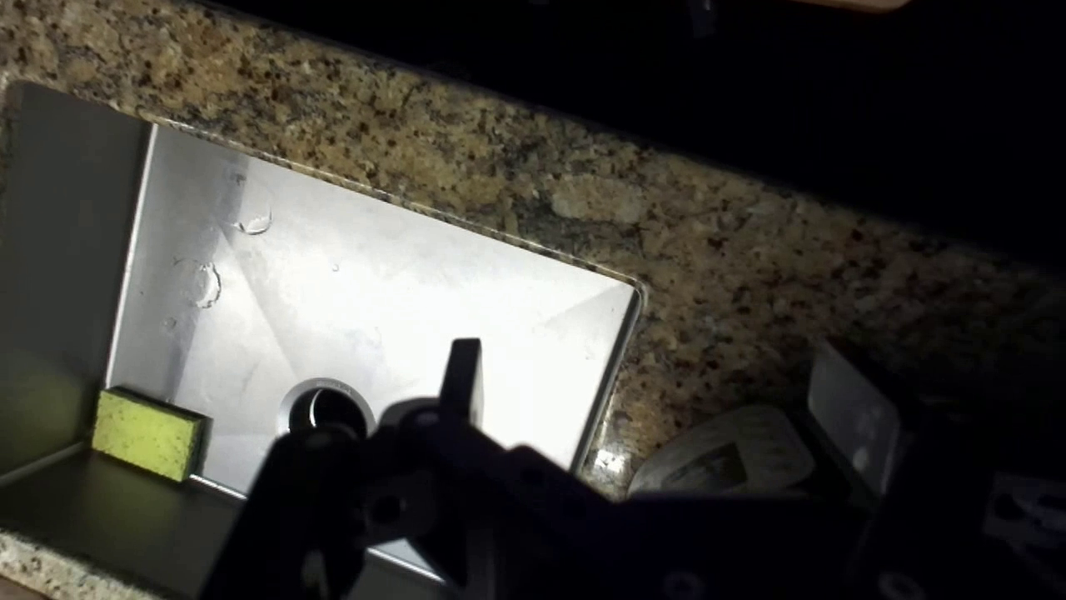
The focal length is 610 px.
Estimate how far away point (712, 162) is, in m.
0.397
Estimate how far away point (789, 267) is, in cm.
39.7
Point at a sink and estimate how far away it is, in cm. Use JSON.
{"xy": [415, 266], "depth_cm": 60.7}
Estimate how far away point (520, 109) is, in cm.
41.1
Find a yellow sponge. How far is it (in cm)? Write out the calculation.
Position in the image: (149, 434)
Opposite edges: (94, 416), (202, 454)
Apparent span = sqrt((202 - 94)**2 + (454 - 416)**2) = 114 px
Real span ~ 12.6 cm
Depth = focal length * real span / apparent span = 610 * 12.6 / 114 = 67.4 cm
